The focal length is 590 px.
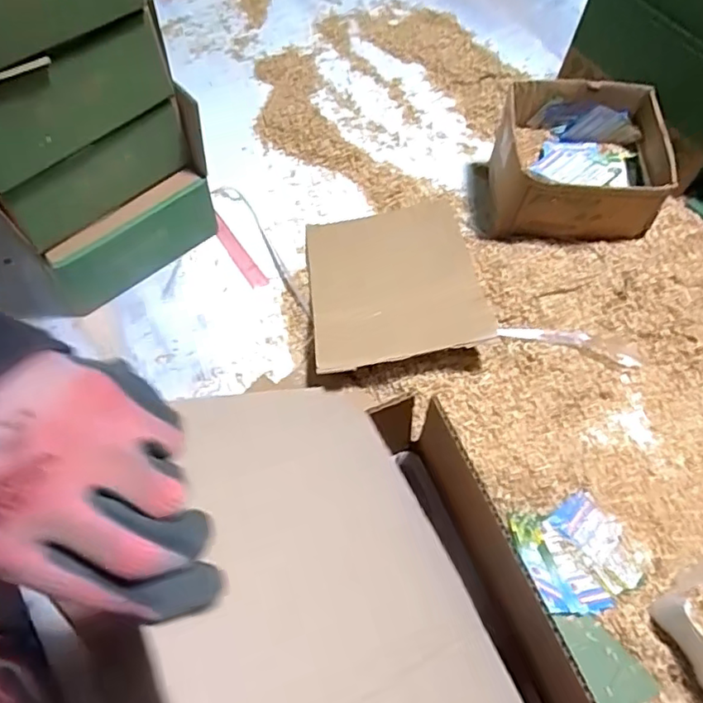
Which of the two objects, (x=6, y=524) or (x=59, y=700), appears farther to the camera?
(x=59, y=700)

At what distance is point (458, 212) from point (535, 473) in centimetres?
36.4

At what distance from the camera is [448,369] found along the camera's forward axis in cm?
60.8

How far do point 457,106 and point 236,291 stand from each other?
1.493ft

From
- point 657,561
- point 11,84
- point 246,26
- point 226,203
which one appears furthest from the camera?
point 246,26

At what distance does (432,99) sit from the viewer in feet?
2.89

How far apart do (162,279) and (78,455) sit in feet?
1.70

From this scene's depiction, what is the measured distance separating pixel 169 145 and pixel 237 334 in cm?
21.4

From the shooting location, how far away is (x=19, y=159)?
0.50 m

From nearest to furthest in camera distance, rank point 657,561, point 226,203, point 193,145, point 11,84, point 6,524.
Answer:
point 6,524 < point 11,84 < point 657,561 < point 193,145 < point 226,203

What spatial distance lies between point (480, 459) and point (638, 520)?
0.16 meters

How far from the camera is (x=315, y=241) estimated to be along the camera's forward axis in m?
0.73

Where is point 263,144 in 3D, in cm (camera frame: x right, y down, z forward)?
(-12.2, -28.7, 81.3)

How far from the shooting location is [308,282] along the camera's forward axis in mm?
687

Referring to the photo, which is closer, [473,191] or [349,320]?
[349,320]

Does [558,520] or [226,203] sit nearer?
[558,520]

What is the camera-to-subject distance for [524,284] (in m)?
0.65

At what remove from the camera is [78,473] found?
0.20 m

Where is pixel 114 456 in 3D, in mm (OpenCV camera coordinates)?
(-86, 38, 213)

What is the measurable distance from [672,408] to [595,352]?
10.2 centimetres

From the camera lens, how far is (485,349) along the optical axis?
2.012 feet

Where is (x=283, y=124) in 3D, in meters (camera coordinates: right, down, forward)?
(-0.095, -0.317, 0.819)

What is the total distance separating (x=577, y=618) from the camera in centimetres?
50.0
